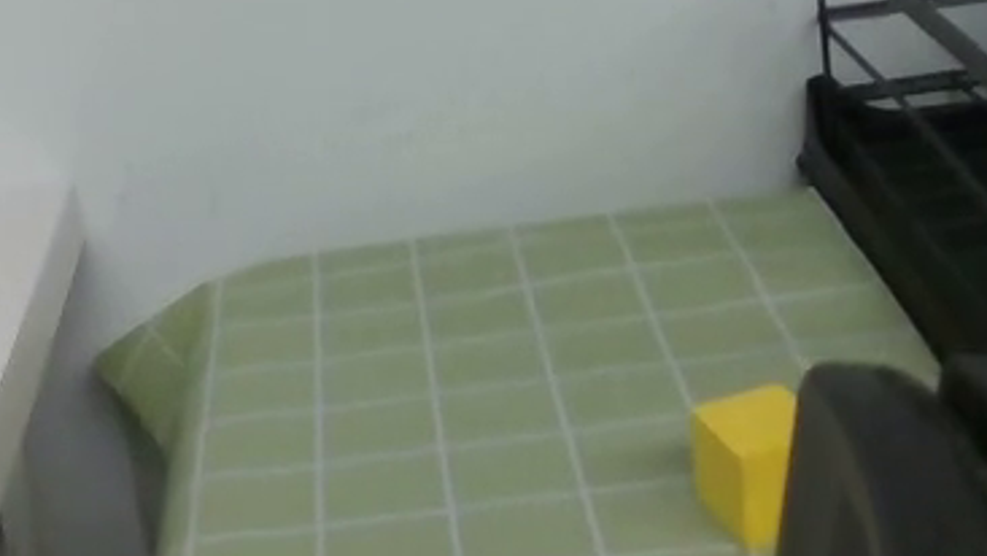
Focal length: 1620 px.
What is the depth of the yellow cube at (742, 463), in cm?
55.8
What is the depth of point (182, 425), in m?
0.727
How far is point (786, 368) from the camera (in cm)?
67.7
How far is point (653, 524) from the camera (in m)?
0.589
